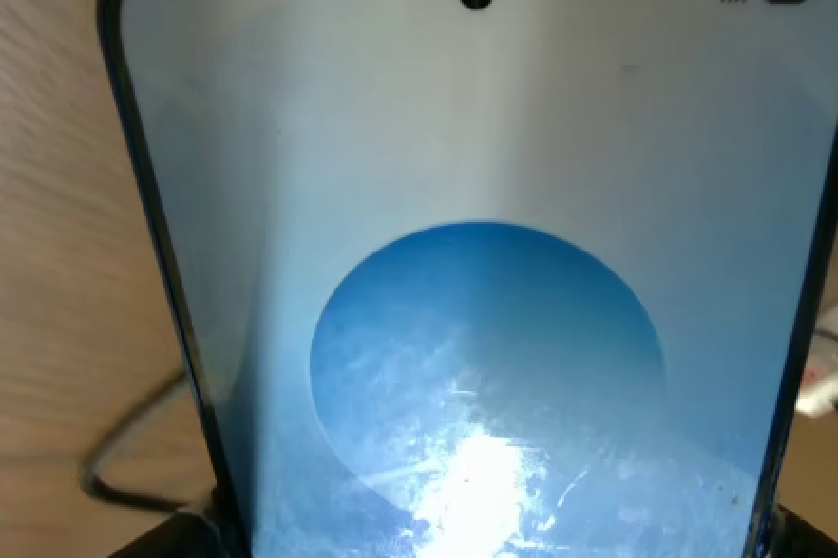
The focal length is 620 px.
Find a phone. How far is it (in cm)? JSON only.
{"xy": [493, 173], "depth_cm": 6.7}
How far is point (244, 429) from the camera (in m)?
0.083
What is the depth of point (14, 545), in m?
0.263
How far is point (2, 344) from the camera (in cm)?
17.2
